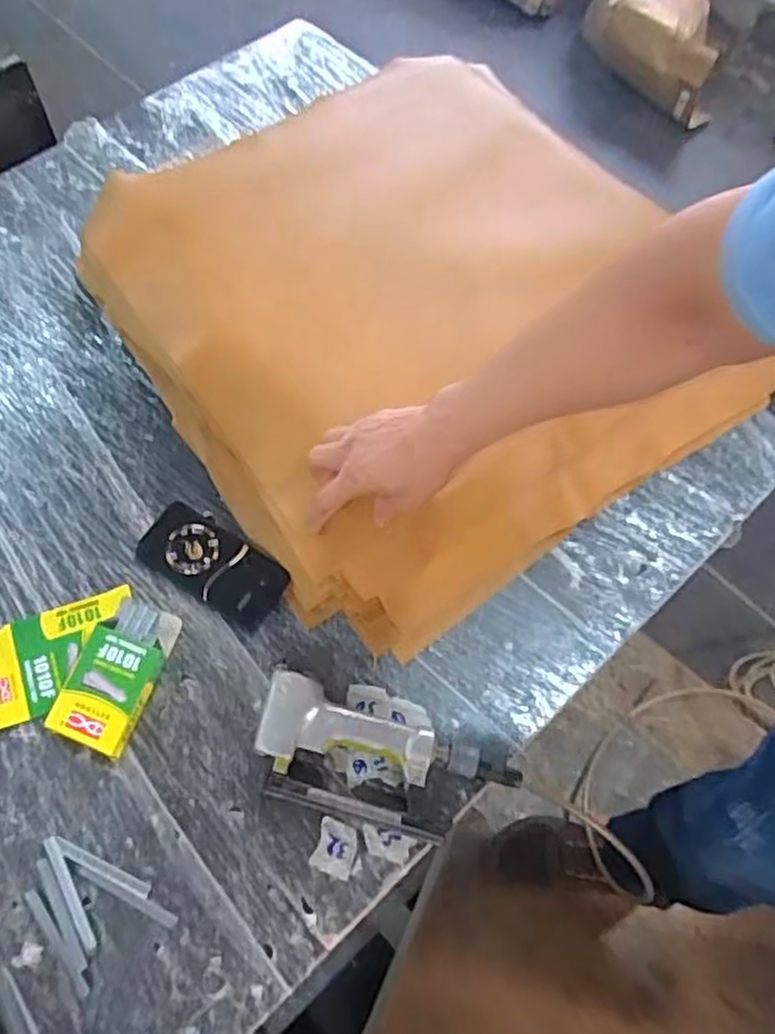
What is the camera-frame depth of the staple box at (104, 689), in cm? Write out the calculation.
Edges: (148, 603), (77, 744)
True size across the view ≈ 16.0 cm
Apparent size = √((148 - 77)² + (744 - 603)²) = 158 px
Focal length ≈ 710 px
Distance from the camera = focal length × true size / apparent size = 710 × 16.0 / 158 = 71.9 cm
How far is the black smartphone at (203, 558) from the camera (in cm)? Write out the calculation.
Edges: (151, 524), (277, 608)
True size across the view ≈ 16.8 cm
Apparent size = √((277 - 151)² + (608 - 524)²) = 151 px
Distance from the camera = focal length × true size / apparent size = 710 × 16.8 / 151 = 79.0 cm
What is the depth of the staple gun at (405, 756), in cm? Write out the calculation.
Edges: (260, 711), (520, 784)
True size across the view ≈ 26.2 cm
Apparent size = √((520 - 260)² + (784 - 711)²) = 270 px
Distance from the camera = focal length × true size / apparent size = 710 × 26.2 / 270 = 68.9 cm
